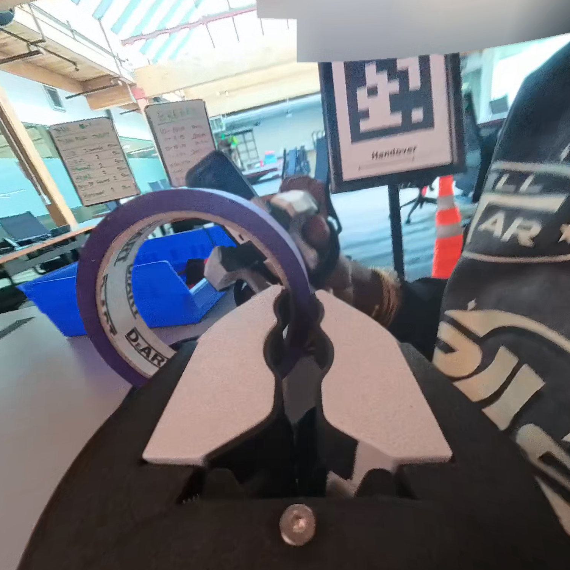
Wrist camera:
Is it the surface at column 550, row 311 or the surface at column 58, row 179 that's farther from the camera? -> The surface at column 58, row 179
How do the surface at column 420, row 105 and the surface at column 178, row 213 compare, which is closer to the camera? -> The surface at column 178, row 213
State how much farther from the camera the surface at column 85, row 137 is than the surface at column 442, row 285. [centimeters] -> About 108.4 centimeters
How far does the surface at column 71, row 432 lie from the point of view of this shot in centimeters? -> About 29.4 centimeters
